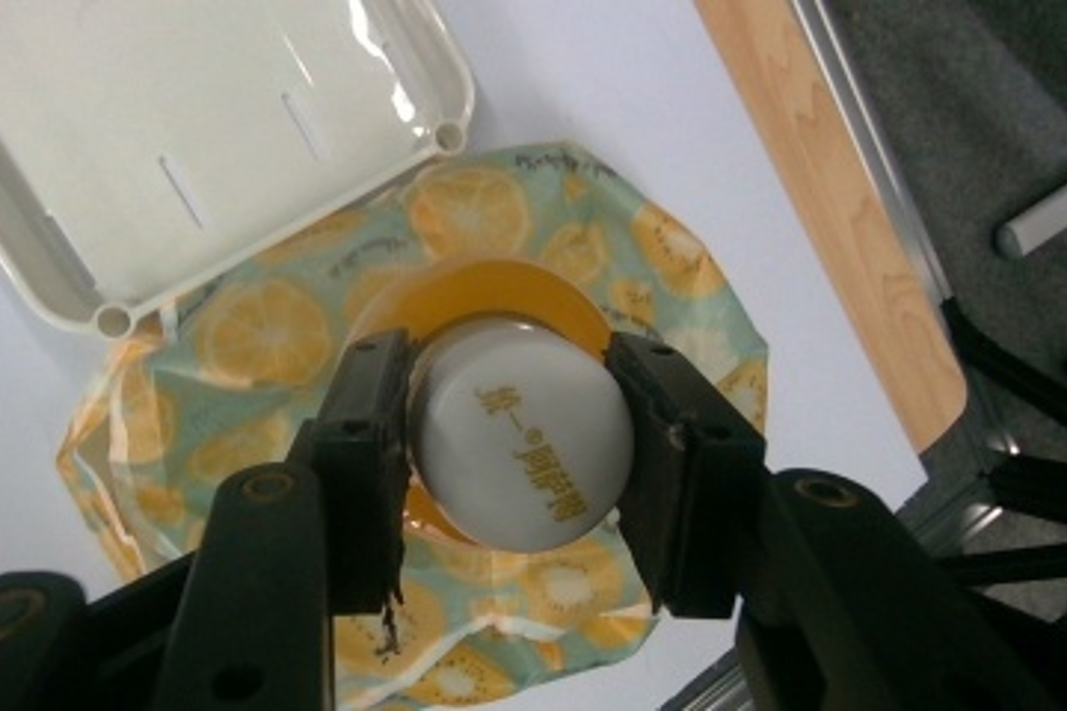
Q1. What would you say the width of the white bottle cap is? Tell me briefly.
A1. It measures about 1.2 inches.

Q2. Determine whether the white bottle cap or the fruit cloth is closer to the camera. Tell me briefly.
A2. Looks like the white bottle cap.

